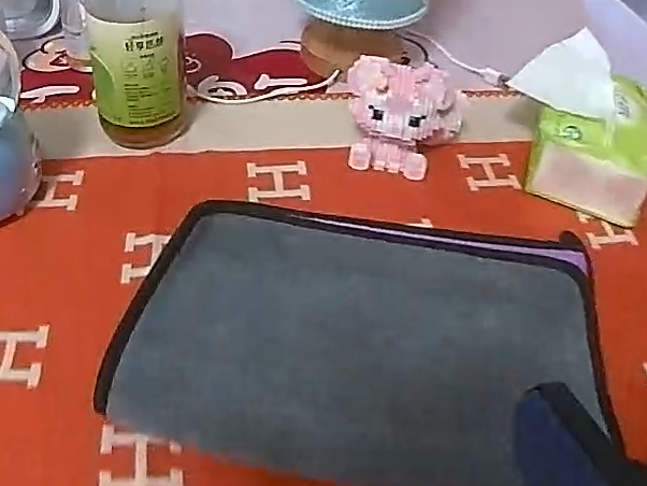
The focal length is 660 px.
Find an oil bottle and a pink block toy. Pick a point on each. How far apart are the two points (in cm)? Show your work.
Oil bottle: pixel (137, 31), depth ~ 44.8 cm
Pink block toy: pixel (400, 112), depth ~ 47.5 cm
Difference across the image ~ 19.8 cm
Depth difference = 47.5 - 44.8 = 2.7 cm
Total distance = sqrt(difference across the image**2 + depth difference**2) = sqrt(19.8**2 + 2.7**2) = 20.0 cm
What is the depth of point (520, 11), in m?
0.728
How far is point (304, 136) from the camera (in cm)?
53.9
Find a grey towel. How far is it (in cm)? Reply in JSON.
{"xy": [341, 343], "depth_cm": 38.0}
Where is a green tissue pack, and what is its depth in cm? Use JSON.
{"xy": [593, 139], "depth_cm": 44.2}
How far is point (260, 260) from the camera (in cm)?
42.7
